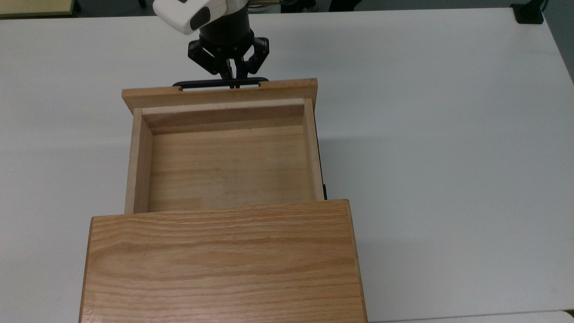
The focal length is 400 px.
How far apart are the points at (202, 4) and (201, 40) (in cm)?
11.7
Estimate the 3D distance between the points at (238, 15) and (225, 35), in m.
0.035
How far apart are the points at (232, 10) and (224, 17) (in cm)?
2.4
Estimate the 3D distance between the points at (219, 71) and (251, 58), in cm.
5.7
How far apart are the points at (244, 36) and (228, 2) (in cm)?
7.7
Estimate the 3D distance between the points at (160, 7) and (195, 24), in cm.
4.9
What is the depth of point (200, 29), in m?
0.573
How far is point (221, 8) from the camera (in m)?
0.512
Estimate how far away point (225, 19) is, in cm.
54.3
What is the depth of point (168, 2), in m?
0.502
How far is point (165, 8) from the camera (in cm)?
50.0
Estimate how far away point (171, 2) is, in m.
0.501
